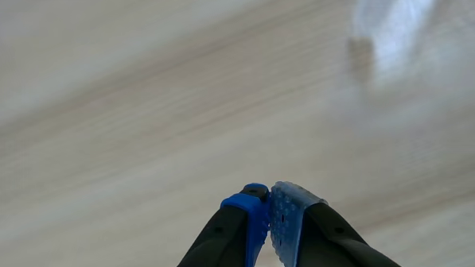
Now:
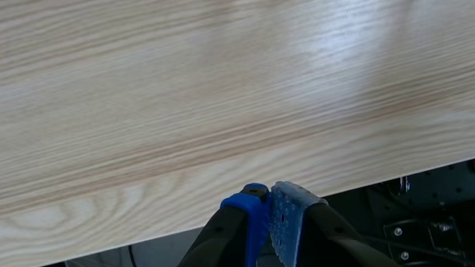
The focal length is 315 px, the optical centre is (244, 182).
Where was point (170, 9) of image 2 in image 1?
[305, 73]
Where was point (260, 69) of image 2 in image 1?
[415, 125]
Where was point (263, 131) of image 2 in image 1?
[429, 194]
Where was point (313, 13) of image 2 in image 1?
[471, 56]
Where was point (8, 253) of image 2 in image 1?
out of view
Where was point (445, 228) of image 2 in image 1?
out of view
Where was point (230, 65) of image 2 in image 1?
[379, 124]
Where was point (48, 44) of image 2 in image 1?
[185, 123]
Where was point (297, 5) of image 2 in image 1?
[450, 49]
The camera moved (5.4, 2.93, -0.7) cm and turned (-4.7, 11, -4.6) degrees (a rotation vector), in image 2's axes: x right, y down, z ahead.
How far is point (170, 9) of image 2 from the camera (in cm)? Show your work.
In image 1: (305, 73)
Lens distortion: small
With the camera's turn undone = (305, 73) rotated by (4.7, -11, 4.6) degrees = (254, 49)
Disparity in x = 254 − 170 = 84 px
Pixels from centre = 254 − 244 = 10 px
Depth = (focal length × move right − pixels from centre × move ahead) / disparity = (315 × 5.4 − 10 × (-0.7)) / 84 = (1701 − (-7)) / 84 = 1708 / 84 = 20.3 cm
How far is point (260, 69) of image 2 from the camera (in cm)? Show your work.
In image 1: (415, 125)
Lens distortion: small
With the camera's turn undone = (415, 125) rotated by (4.7, -11, 4.6) degrees = (350, 114)
Disparity in x = 350 − 260 = 90 px
Pixels from centre = 350 − 244 = 106 px
Depth = (focal length × move right − pixels from centre × move ahead) / disparity = (315 × 5.4 − 106 × (-0.7)) / 90 = (1701 − (-74.2)) / 90 = 1775.2 / 90 = 19.7 cm
